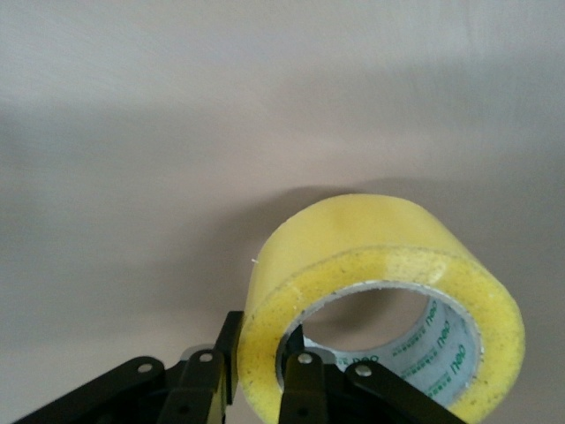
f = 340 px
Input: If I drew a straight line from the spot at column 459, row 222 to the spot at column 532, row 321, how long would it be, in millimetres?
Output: 100 millimeters
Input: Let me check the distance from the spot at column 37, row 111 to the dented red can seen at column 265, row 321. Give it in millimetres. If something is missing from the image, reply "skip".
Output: skip
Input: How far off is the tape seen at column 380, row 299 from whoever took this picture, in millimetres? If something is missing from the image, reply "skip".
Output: 220 millimeters
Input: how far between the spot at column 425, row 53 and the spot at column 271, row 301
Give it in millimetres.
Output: 140 millimeters
